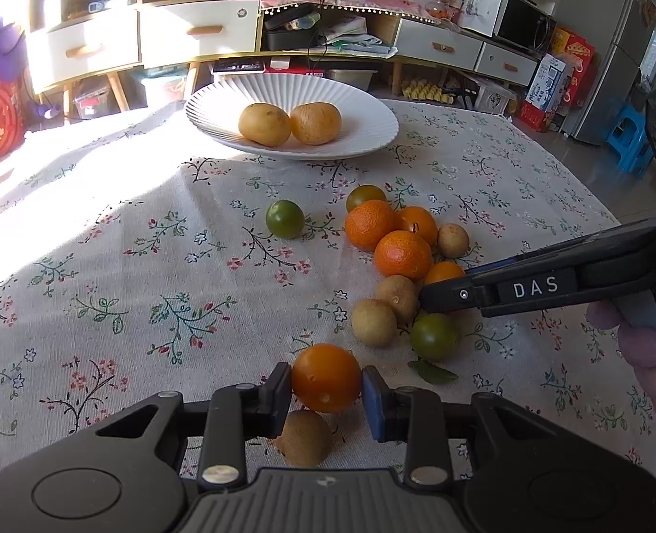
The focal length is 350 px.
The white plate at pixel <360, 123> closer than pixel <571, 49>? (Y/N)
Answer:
Y.
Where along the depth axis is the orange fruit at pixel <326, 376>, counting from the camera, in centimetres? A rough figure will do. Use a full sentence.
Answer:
Measured from the camera, the orange fruit at pixel <326, 376> is 14 centimetres away.
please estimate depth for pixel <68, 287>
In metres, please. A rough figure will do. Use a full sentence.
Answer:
The camera is separated from pixel <68, 287> by 0.18 metres.
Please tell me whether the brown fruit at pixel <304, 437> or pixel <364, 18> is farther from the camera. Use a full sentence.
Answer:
Between the brown fruit at pixel <304, 437> and pixel <364, 18>, the greater distance from the camera belongs to pixel <364, 18>.
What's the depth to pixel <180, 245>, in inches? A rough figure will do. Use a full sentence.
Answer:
The z-distance from the camera to pixel <180, 245> is 9 inches.
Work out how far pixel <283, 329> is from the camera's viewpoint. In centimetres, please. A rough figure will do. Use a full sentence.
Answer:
Along the camera's viewing axis, pixel <283, 329> is 19 centimetres out.
